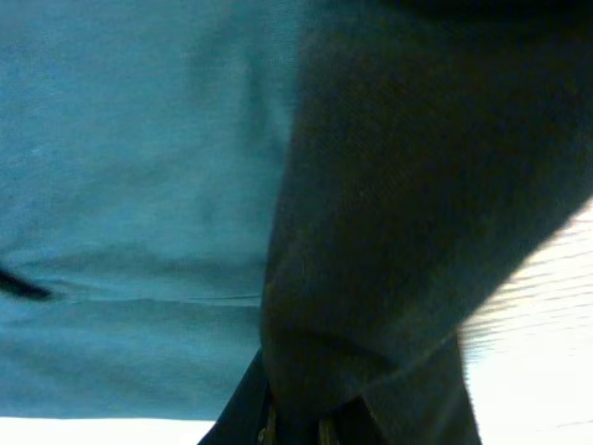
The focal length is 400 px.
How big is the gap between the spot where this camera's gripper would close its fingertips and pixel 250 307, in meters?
0.08

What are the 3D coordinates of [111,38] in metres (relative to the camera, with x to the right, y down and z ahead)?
(-0.067, -0.067, 0.144)

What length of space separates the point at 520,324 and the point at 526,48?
10.6 cm

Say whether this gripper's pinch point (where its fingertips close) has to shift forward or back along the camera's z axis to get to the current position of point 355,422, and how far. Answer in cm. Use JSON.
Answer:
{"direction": "back", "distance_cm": 3.6}

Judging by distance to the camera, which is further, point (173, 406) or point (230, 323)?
point (173, 406)

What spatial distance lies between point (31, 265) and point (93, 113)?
0.08 metres

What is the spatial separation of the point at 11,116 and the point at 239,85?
0.322 ft

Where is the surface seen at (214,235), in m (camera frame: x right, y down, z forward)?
(-0.034, 0.005, 0.166)

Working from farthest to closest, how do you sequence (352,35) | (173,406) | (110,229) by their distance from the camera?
1. (173,406)
2. (110,229)
3. (352,35)

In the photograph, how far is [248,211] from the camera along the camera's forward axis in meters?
0.16

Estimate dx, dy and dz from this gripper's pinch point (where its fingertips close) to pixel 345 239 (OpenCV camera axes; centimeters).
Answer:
(1.7, -2.9, 4.3)

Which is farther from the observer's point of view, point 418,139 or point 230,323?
point 230,323

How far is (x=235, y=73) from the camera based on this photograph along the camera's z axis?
145 millimetres

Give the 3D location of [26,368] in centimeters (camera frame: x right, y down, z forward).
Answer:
(-14.4, 7.8, 21.1)

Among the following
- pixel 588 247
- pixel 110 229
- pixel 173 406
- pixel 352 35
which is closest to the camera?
pixel 352 35

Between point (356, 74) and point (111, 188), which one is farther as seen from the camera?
point (111, 188)

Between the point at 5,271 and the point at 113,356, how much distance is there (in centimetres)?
6.5

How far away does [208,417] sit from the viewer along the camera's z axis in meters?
0.20

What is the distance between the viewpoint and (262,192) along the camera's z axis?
15.8 centimetres

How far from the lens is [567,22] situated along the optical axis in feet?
0.38

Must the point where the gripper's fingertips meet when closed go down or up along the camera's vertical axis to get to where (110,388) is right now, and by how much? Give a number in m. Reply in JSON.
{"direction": "down", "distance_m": 0.051}

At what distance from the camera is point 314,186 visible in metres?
0.14

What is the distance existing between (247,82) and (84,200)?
86 millimetres

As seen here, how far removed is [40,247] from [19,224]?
1.4 cm

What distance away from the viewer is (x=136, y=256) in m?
0.17

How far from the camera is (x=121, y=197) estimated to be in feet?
0.55

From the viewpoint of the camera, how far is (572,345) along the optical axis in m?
0.16
